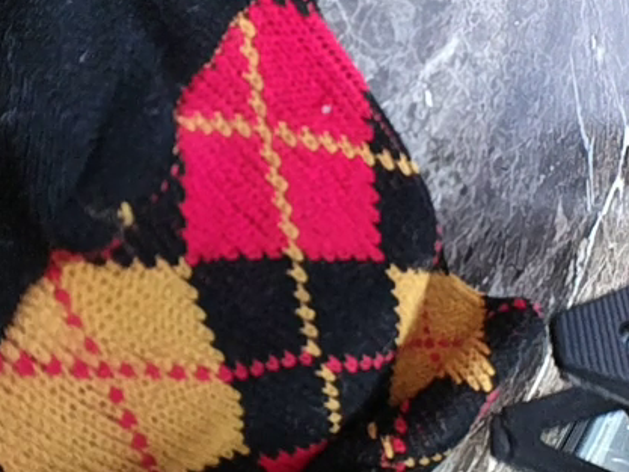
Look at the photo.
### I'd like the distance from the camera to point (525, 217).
6.0 in.

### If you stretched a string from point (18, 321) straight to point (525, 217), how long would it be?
5.6 in.

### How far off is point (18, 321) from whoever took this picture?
1.8 in.

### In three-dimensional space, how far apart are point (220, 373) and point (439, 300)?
1.8 in.

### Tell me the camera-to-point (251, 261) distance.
2.7 in.

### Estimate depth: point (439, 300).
3.8 in.

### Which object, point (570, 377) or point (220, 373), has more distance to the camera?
Point (570, 377).

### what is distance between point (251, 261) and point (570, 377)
2.9 in.

